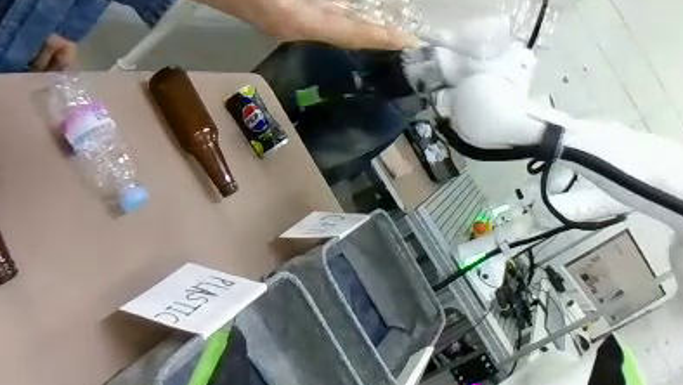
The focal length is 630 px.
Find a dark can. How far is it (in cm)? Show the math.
Location: (255, 117)
Edges: (235, 92), (274, 148)
Span in the image = √((274 - 235)² + (148 - 92)²) = 68 px
True span ≈ 11.0 cm
Depth = focal length × true span / span in the image = 630 × 11.0 / 68 = 101.9 cm
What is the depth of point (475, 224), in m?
2.470
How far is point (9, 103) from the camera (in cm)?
59.0
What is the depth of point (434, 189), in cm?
233.9
